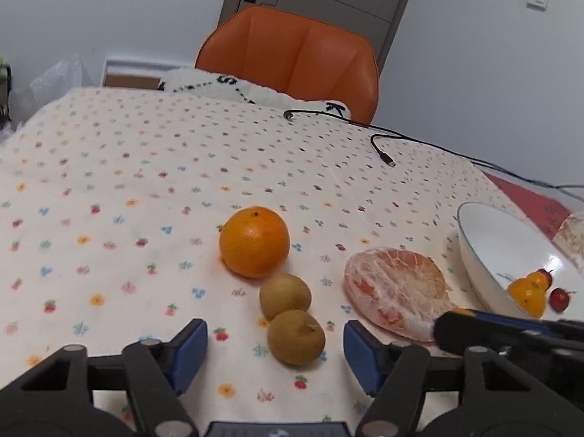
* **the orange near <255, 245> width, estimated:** 42 mm.
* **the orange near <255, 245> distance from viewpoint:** 193 mm.
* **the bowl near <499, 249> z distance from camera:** 322 mm.
